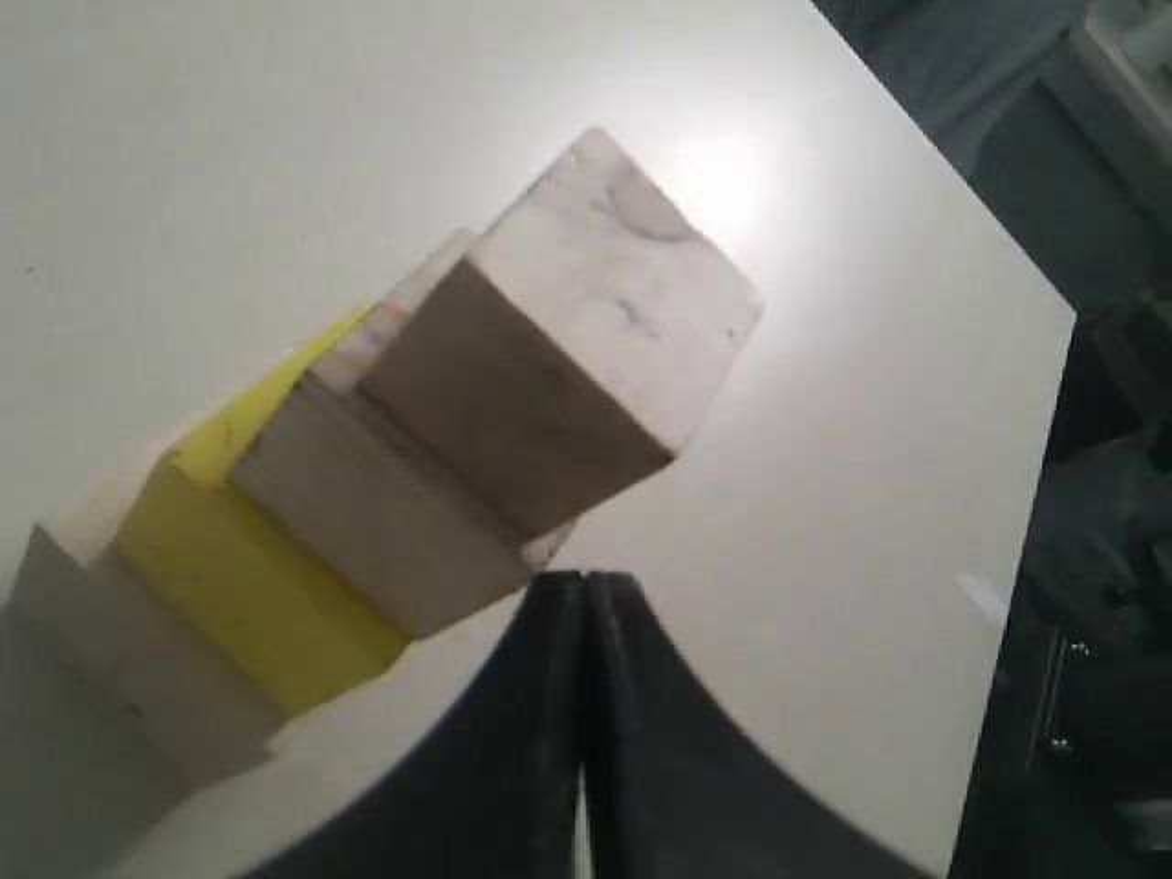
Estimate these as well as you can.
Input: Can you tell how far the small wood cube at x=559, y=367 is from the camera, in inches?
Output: The camera is separated from the small wood cube at x=559, y=367 by 5 in.
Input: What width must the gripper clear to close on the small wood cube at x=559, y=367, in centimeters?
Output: The width of the small wood cube at x=559, y=367 is 5 cm.
